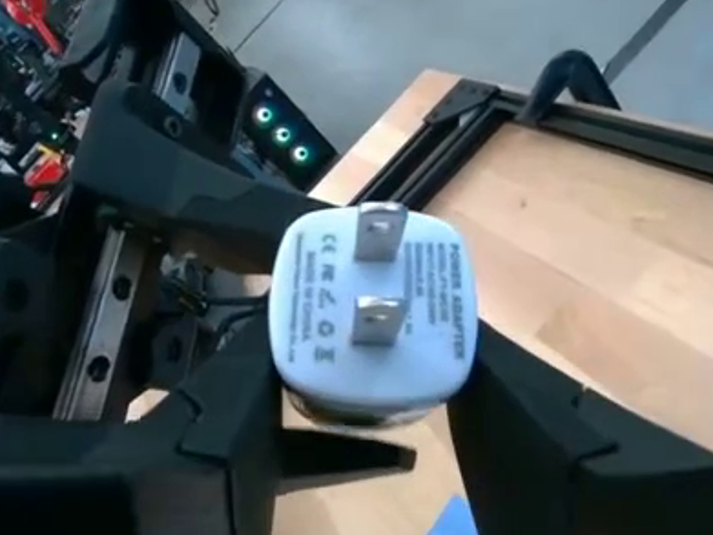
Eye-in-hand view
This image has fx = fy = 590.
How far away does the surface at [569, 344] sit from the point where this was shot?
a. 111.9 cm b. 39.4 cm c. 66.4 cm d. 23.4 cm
b
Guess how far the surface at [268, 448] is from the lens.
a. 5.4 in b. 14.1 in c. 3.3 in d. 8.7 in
c
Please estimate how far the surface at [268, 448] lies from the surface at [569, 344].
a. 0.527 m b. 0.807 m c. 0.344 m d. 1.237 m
c
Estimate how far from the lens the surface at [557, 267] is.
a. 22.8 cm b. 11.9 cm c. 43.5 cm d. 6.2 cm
c
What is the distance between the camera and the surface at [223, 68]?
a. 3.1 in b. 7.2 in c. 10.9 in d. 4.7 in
b
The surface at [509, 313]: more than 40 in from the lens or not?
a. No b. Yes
a
